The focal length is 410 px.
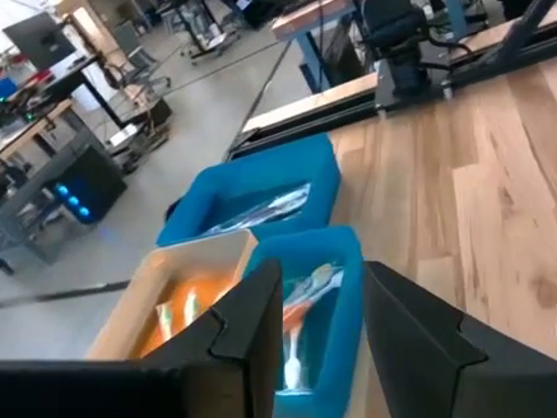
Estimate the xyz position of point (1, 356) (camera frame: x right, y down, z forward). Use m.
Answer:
(-1.723, 0.918, 2.564)

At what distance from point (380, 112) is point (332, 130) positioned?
0.324 feet

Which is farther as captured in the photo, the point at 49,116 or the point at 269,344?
the point at 49,116

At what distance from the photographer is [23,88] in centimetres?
395.6

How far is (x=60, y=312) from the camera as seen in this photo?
2.621 meters

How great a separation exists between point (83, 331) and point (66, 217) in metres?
1.856

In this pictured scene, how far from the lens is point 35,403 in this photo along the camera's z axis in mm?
35

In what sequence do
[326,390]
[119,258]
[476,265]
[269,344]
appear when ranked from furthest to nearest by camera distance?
[119,258] → [476,265] → [326,390] → [269,344]

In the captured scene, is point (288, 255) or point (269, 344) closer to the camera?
point (269, 344)

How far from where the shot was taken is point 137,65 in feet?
18.253

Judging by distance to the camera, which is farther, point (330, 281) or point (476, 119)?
point (476, 119)

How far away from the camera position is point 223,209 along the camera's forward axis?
0.713m

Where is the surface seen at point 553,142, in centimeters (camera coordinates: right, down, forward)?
(31.4, -7.6, 46.2)

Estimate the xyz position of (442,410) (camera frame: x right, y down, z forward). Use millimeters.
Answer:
(26, 31, 63)

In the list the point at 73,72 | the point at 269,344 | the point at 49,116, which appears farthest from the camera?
the point at 73,72

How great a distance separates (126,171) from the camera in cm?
411.0

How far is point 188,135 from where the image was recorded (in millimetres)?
4019

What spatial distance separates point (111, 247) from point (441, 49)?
2773 mm

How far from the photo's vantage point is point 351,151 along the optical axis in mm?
666

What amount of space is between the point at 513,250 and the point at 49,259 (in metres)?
3.687

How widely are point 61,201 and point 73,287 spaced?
0.909 metres

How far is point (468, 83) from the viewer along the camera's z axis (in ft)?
2.086

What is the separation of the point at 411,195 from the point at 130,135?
420.1cm
